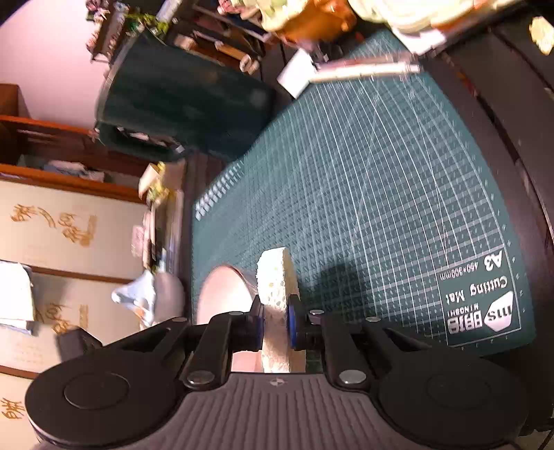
camera range to the spot at column 118, row 272: 1.490 m.
camera range to the spot at column 100, row 65: 1.330 m.
camera range to the spot at column 377, row 160: 0.186 m.
camera range to the spot at column 351, row 221: 0.200 m.
camera range to the spot at column 359, row 254: 0.190 m.
camera range to the spot at column 149, row 261: 0.507 m.
the spot at column 334, row 71 depth estimate: 0.220 m.
